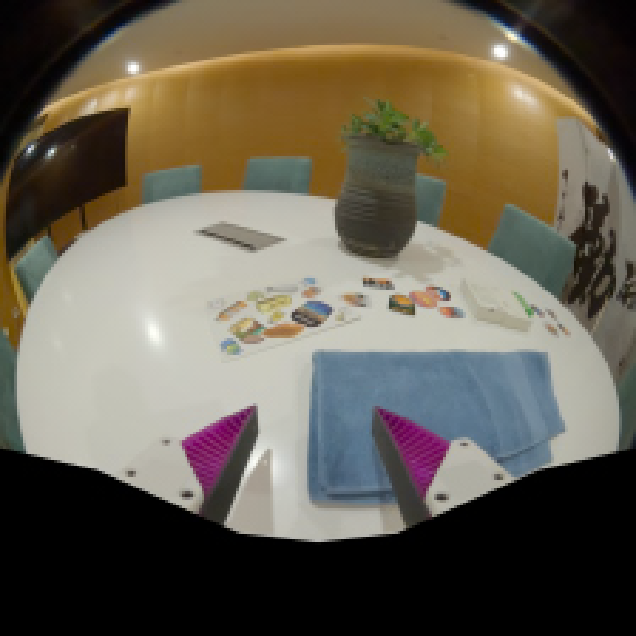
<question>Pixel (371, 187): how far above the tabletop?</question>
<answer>17.0 cm</answer>
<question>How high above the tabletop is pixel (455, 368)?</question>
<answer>1.7 cm</answer>
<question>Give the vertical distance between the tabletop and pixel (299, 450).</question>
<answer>0.0 cm</answer>
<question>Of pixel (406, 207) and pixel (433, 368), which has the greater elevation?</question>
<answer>Pixel (406, 207)</answer>
